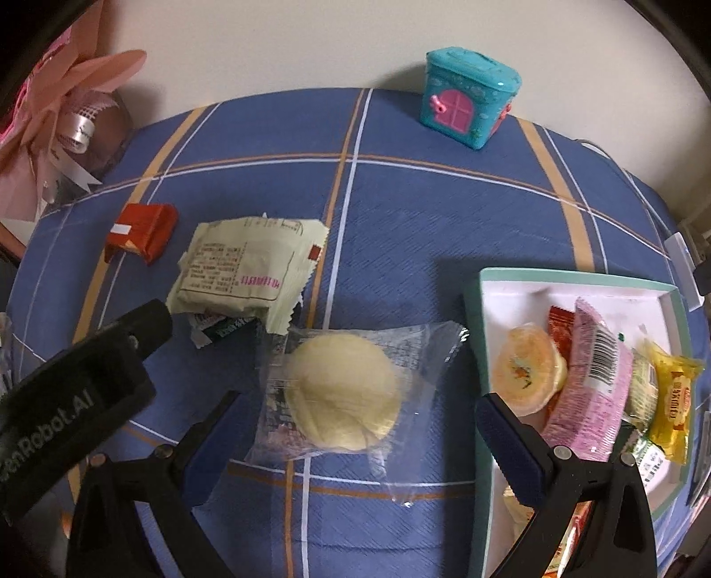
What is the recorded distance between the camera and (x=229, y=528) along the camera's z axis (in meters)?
0.113

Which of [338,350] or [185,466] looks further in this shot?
[338,350]

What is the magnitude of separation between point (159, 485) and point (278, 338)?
0.085 m

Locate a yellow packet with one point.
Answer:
[674,402]

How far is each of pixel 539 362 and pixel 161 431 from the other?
0.227 m

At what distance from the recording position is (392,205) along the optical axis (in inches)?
7.20

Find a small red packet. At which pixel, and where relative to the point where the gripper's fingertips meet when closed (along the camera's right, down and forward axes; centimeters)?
(561, 323), offset (13.5, -2.9, 2.0)

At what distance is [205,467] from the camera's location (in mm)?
65

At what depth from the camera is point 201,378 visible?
14.5cm

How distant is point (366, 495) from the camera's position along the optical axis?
126mm

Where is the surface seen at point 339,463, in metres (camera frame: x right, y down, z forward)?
(-0.011, 0.081, 0.132)

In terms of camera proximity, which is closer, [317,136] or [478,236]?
[478,236]

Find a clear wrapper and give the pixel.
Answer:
[341,391]

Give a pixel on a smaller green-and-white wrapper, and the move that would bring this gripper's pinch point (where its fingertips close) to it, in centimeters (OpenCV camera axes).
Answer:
(221, 331), offset (-8.4, -2.5, 2.0)

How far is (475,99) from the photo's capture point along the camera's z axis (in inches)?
6.40

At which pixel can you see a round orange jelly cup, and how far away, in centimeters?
[526,376], 11.9 centimeters

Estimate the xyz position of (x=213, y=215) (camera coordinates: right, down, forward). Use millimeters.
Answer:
(-115, -76, 182)

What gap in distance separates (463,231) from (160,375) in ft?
0.758

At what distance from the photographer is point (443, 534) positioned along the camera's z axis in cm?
11.6

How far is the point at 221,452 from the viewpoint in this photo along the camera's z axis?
77mm

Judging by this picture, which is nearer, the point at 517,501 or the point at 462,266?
the point at 517,501

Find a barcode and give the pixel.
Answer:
[593, 383]

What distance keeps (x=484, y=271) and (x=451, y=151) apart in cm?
14.5
